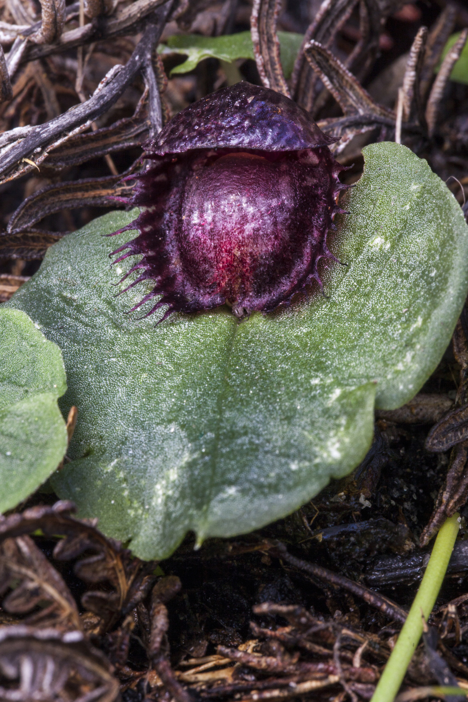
How wide is the dark purple orchid flower from the gripper's point of view (centimetres)?
2.0 centimeters.
For a two-finger grasp, how wide is the dry curled stick at pixel x=340, y=582 (centimetres)?
0.1 centimeters.
